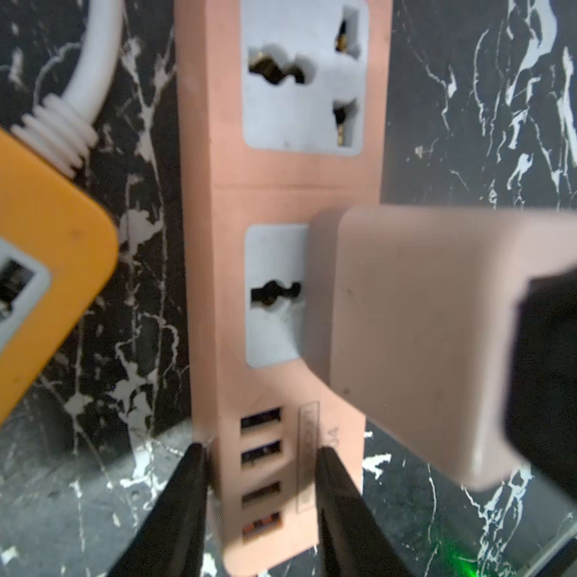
Q: How far must the jaws travel forward to reach the level of the socket at column 272, row 167, in millimetres? Roughly is fine.
A: 7 mm.
Q: Are you pointing at the socket at column 272, row 167 closely enough that the miss is under 50 mm?
A: No.
